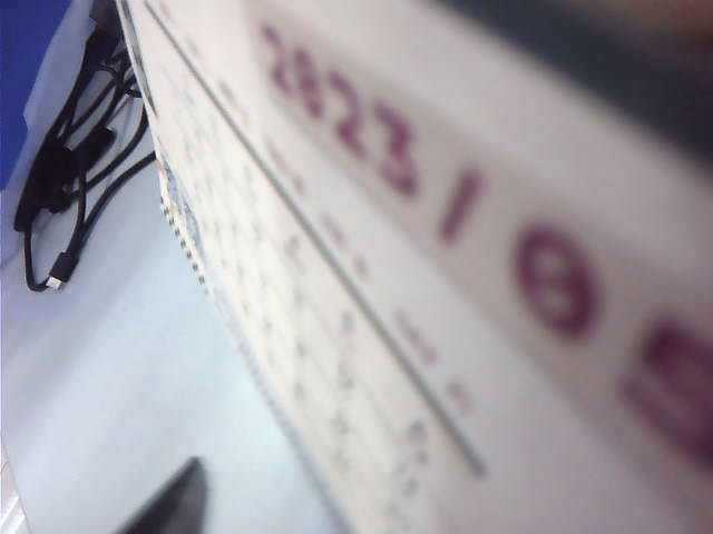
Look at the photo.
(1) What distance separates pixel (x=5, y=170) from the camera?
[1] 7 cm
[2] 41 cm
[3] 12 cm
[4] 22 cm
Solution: [2] 41 cm
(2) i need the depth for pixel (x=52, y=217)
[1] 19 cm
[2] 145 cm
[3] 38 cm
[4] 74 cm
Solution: [3] 38 cm
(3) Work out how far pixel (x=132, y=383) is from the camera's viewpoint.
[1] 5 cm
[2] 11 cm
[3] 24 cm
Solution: [3] 24 cm
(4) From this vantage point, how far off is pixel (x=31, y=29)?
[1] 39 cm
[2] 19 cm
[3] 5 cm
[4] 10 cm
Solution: [1] 39 cm
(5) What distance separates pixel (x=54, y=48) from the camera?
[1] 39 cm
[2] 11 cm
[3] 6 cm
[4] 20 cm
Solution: [1] 39 cm
